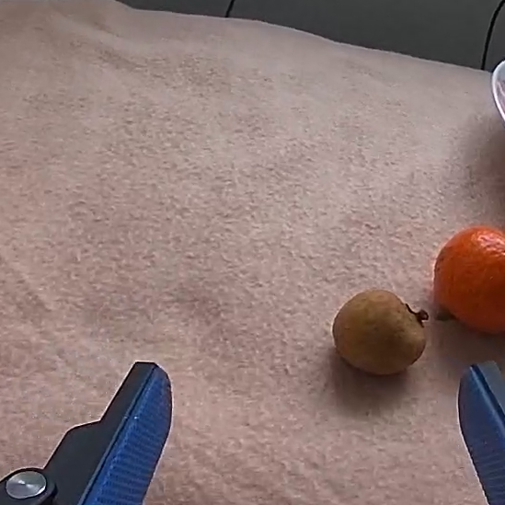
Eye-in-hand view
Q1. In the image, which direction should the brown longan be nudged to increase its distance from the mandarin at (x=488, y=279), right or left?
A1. left

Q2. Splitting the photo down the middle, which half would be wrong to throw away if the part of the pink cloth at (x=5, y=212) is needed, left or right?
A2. left

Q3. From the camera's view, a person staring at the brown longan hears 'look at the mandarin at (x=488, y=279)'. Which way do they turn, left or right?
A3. right

